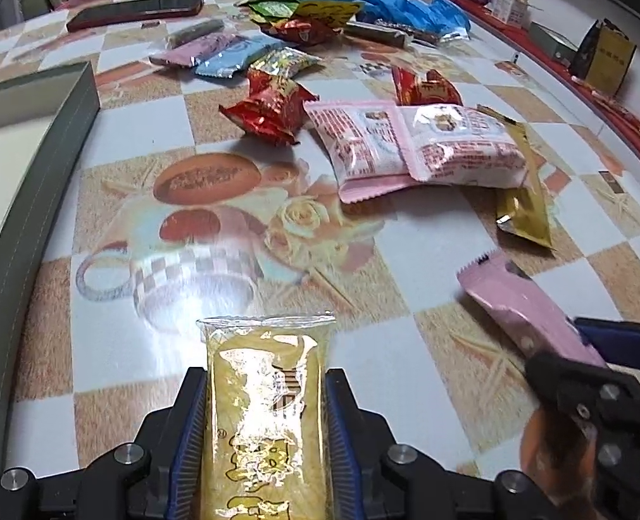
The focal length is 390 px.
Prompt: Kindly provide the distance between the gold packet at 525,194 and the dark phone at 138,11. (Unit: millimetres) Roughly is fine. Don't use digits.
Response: Four hundred twenty-six millimetres

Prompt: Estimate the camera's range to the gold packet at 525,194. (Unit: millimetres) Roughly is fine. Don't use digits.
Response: One hundred eighty-six millimetres

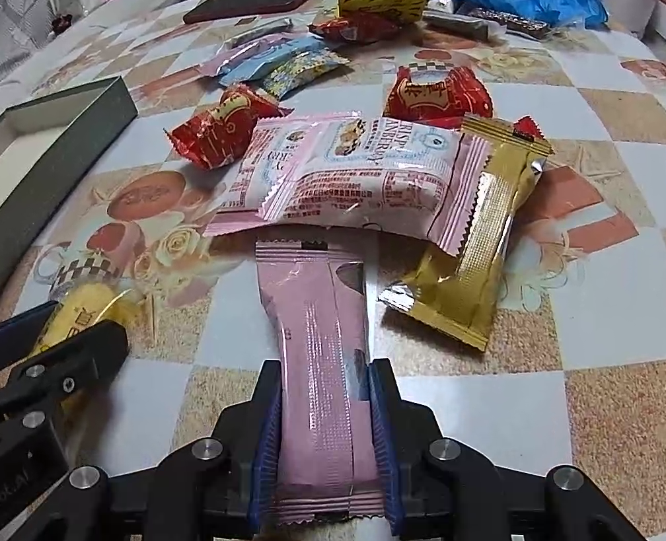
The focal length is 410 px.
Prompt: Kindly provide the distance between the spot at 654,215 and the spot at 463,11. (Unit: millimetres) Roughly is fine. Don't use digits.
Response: Two hundred fifty-four millimetres

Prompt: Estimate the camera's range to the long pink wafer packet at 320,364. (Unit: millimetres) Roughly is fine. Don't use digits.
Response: One hundred twelve millimetres

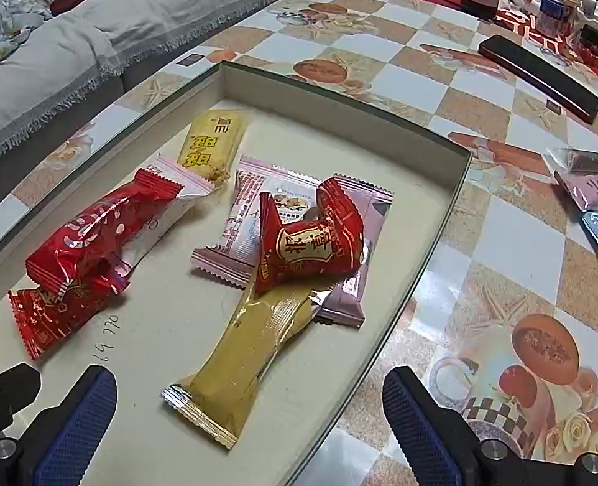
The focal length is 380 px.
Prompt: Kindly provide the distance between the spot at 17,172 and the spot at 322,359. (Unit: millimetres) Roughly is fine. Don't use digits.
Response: Eight hundred eighty-nine millimetres

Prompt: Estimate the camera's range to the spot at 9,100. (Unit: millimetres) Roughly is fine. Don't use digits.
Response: Six hundred twenty-one millimetres

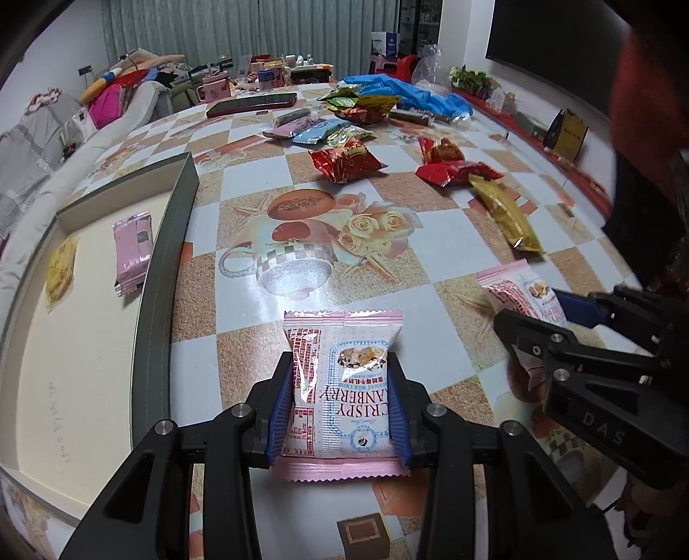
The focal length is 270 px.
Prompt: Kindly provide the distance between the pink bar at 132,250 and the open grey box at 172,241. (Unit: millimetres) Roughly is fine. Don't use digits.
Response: Thirty-six millimetres

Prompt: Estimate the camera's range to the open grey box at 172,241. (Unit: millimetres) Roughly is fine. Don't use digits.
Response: One hundred forty-nine millimetres

